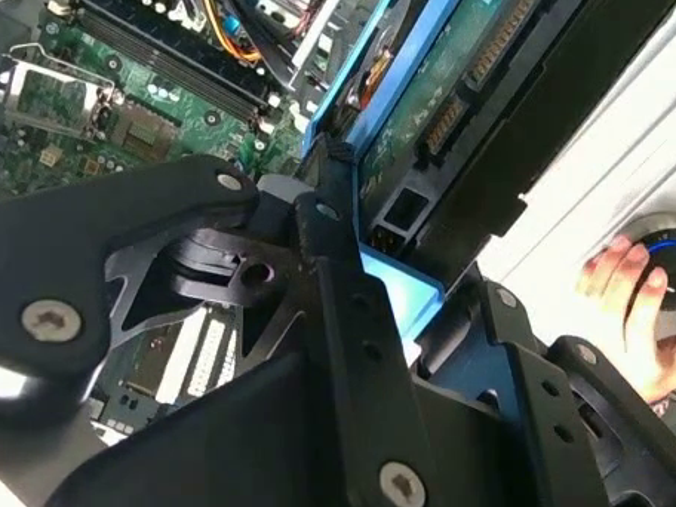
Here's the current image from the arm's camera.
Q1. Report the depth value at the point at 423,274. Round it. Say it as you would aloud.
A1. Thirteen centimetres.

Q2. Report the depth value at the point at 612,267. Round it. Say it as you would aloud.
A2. Forty-six centimetres.

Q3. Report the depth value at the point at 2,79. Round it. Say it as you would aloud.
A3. Thirty-eight centimetres.

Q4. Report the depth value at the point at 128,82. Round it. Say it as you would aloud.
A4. Forty centimetres.

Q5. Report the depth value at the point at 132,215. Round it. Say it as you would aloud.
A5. Nine centimetres.

